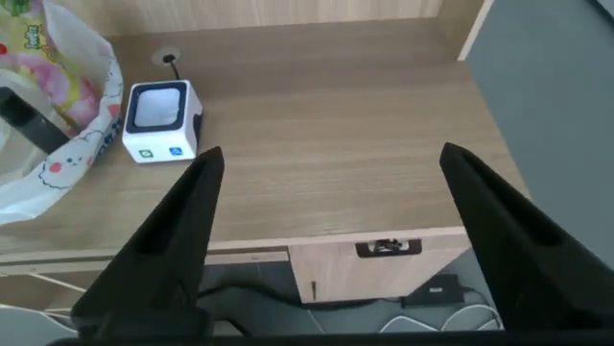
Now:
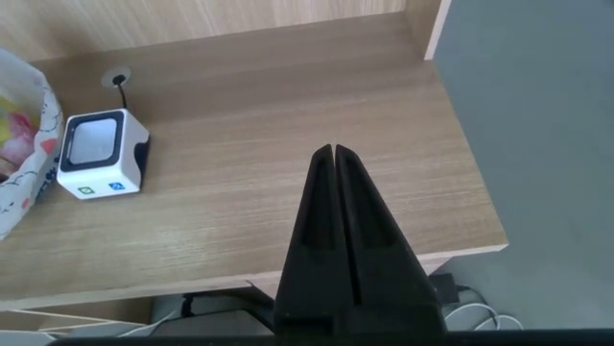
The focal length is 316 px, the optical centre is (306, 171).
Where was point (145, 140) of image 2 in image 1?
[199, 113]
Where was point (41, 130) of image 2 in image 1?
[106, 95]
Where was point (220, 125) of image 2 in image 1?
[269, 105]
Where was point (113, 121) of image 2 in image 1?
[176, 91]
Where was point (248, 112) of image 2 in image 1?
[296, 95]
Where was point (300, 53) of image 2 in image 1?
[342, 46]
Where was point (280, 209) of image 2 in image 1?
[328, 182]
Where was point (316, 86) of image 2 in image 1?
[358, 76]
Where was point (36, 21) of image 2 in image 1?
[93, 0]
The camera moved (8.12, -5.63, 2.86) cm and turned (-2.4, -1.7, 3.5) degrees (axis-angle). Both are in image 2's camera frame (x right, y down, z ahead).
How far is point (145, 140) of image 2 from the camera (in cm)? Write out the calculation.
In image 1: (199, 113)
Lens distortion: small
With the camera's turn undone = (199, 113) rotated by (2.4, 1.7, -3.5) degrees = (205, 106)
Shift in x = 205 - 145 = 60 px
Pixels from centre = 205 - 306 = -101 px
Depth = (focal length * move right - pixels from centre * move ahead) / shift = (316 * 8.12 - (-101) * 2.86) / 60 = (2565.92 - (-288.86)) / 60 = 2854.78 / 60 = 47.6 cm
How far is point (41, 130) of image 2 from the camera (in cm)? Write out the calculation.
In image 1: (106, 95)
Lens distortion: small
With the camera's turn undone = (106, 95) rotated by (2.4, 1.7, -3.5) degrees = (112, 94)
Shift in x = 112 - 41 = 71 px
Pixels from centre = 112 - 306 = -194 px
Depth = (focal length * move right - pixels from centre * move ahead) / shift = (316 * 8.12 - (-194) * 2.86) / 71 = (2565.92 - (-554.84)) / 71 = 3120.76 / 71 = 44.0 cm
